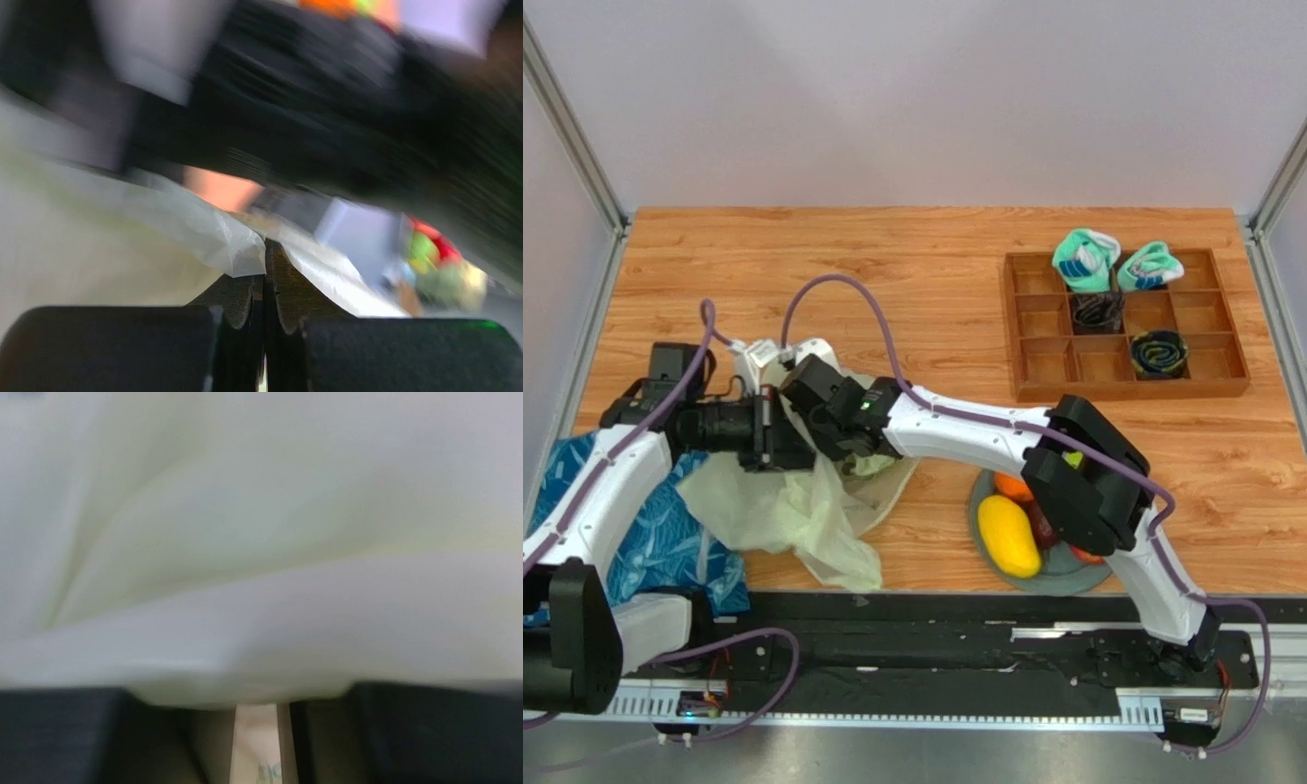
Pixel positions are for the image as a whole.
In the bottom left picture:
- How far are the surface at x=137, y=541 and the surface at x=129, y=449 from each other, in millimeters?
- About 42 millimeters.
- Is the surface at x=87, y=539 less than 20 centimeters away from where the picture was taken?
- yes
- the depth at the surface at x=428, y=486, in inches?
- Roughly 6.1 inches.
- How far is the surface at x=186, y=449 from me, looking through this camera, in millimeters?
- It's about 159 millimeters away.
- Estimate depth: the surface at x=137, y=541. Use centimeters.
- The surface at x=137, y=541 sits about 16.7 centimeters away.
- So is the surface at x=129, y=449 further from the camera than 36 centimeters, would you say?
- no
